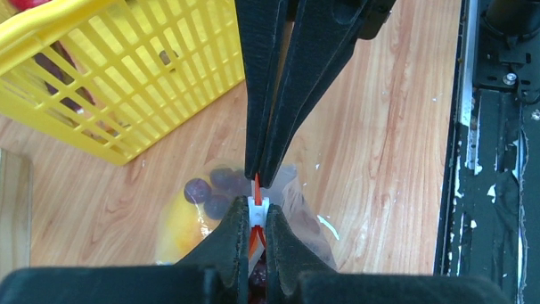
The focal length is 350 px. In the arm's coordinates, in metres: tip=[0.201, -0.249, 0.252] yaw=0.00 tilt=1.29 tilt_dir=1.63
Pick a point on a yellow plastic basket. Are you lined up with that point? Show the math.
Yellow plastic basket: pixel (146, 28)
Going straight down, the gripper lands at: (300, 273)
Error right in the image ≈ -0.114 m
Error up in the image ≈ 0.180 m
Image right, in the arm's axes = (cos(yaw), sin(yaw)) = (cos(0.00), sin(0.00)) = (1.000, 0.000)
Image up, in the arm's axes = (-sin(yaw), cos(yaw)) = (0.000, 1.000)
Move = error right · image right + error up · image up = -0.114 · (1.000, 0.000) + 0.180 · (0.000, 1.000) = (-0.114, 0.180) m
Target = tip + move = (0.201, -0.249) + (-0.114, 0.180) = (0.087, -0.069) m
Distance to move = √((-0.114)² + 0.180²) = 0.213 m
Lined up (within 0.02 m)? 0.213 ≥ 0.02, so no
